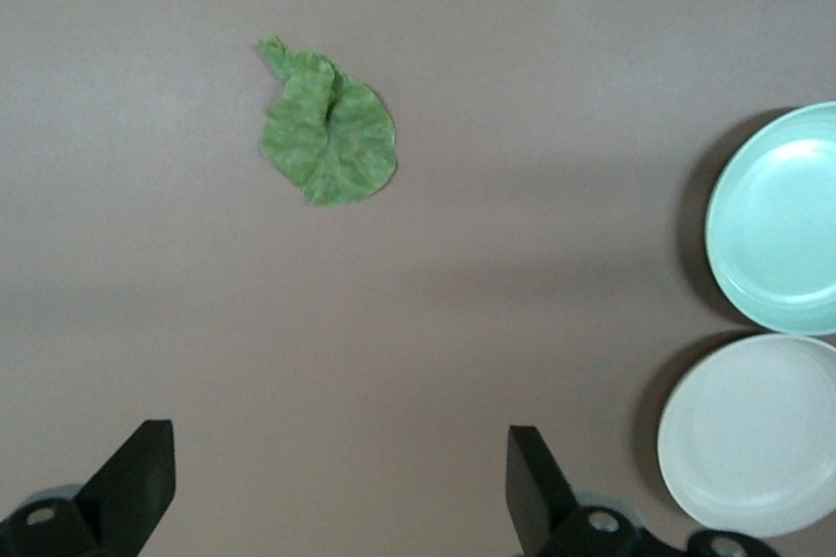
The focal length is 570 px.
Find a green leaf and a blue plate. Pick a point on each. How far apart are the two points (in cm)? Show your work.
Green leaf: pixel (329, 133), depth ≈ 47.4 cm
Blue plate: pixel (773, 214), depth ≈ 48.7 cm
Offset in the image plane ≈ 39.0 cm
Depth offset = 48.7 - 47.4 = 1.3 cm
Total distance = sqrt(offset in the image plane^2 + depth offset^2) = sqrt(39.0^2 + 1.3^2) = 39.0 cm
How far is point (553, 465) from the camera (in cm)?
12.8
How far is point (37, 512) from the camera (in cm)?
10.7
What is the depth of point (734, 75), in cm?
47.4
